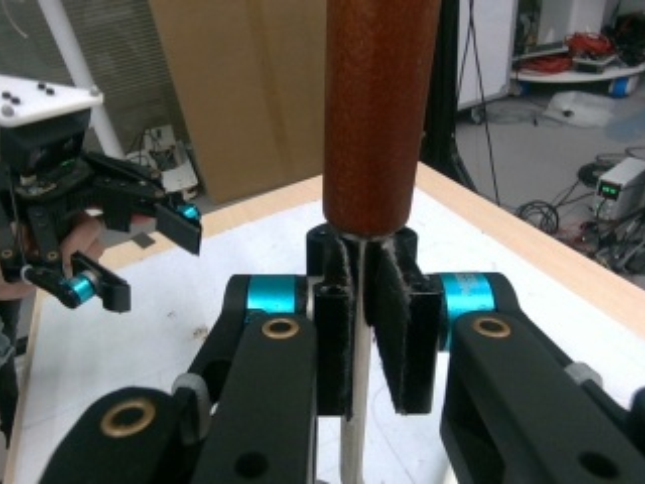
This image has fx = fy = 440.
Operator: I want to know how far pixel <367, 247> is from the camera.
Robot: 0.089 m
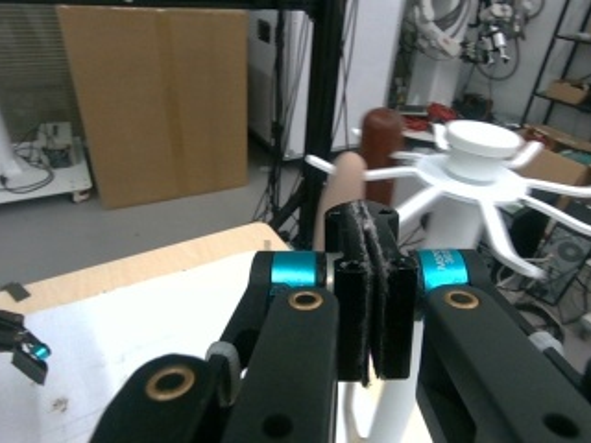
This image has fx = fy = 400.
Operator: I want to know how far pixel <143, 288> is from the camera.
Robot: 0.668 m
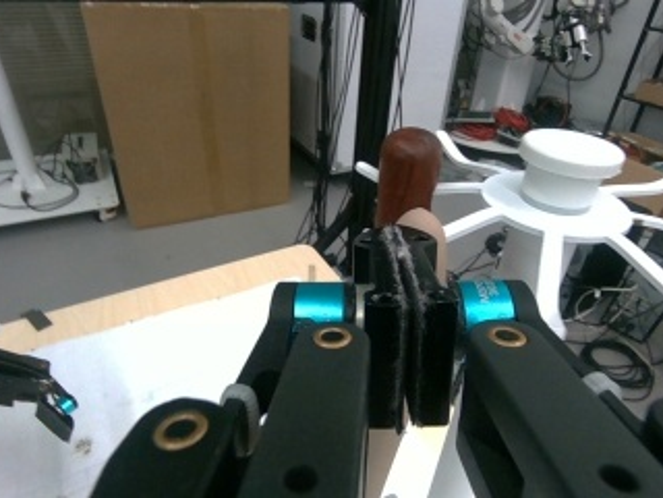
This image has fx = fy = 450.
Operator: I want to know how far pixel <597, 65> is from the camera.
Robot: 2.828 m
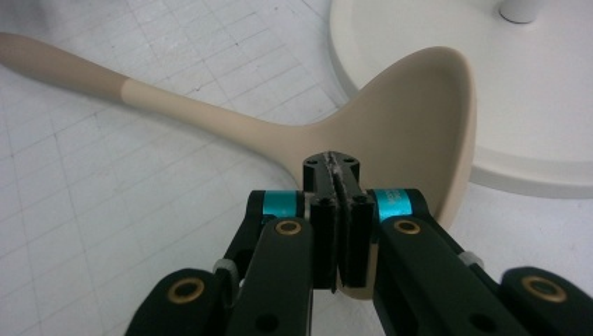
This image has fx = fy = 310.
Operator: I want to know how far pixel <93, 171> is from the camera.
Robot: 0.160 m
